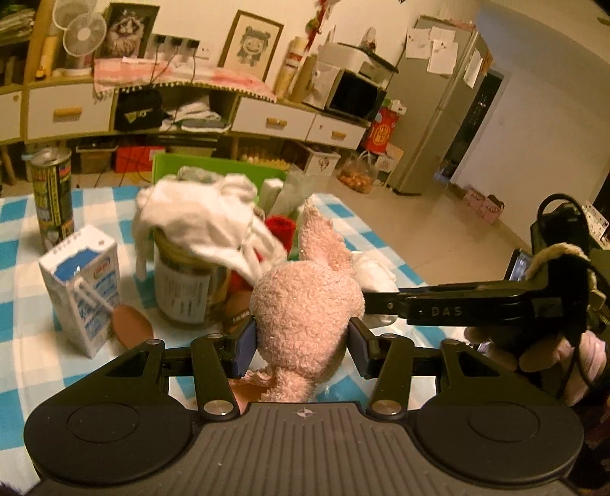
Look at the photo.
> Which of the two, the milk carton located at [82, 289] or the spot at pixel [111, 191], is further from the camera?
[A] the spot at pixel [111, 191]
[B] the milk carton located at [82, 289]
A
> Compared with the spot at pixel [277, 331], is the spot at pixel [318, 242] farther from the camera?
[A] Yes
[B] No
A
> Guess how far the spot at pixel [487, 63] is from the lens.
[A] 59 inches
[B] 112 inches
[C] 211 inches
A
